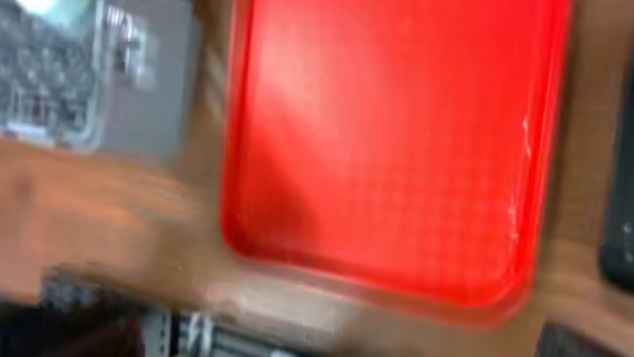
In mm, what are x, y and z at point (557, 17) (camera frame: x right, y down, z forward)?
(186, -125, 307)

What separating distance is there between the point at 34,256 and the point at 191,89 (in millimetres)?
365

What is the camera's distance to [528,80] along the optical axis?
0.318 m

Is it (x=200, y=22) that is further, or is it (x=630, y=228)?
(x=200, y=22)

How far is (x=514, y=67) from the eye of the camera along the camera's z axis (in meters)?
0.323

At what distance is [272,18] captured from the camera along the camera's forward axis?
1.401ft

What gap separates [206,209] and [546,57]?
0.362m

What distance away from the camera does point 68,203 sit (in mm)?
574

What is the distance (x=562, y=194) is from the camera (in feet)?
1.010

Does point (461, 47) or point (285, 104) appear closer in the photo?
point (461, 47)

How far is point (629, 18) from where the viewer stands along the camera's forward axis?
0.288 metres

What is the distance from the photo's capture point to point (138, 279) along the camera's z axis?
514 mm

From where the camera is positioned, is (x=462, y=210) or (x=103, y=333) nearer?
(x=103, y=333)

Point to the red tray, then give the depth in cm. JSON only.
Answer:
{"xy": [395, 125], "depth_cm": 36.7}

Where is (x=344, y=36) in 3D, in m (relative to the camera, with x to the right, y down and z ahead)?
(0.027, -0.135, 0.391)

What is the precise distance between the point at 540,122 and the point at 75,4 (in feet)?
1.588

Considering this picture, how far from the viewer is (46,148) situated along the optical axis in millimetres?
597

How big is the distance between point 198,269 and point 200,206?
2.79 inches
